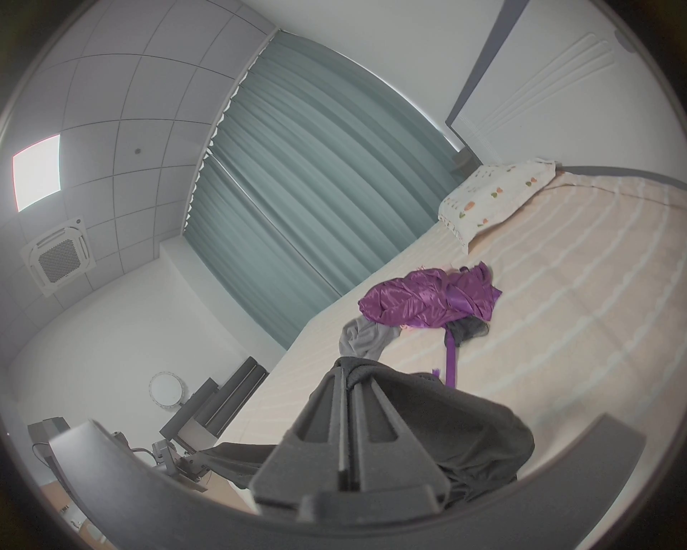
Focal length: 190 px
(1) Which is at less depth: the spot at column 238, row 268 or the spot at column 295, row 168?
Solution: the spot at column 295, row 168
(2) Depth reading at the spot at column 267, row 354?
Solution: around 2.64 m
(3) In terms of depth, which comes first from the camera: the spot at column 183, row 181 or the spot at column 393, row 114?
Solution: the spot at column 393, row 114
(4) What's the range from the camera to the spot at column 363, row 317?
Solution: around 0.56 m
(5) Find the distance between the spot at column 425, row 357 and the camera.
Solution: around 0.36 m
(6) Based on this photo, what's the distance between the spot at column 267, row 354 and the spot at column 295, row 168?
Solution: around 2.58 m
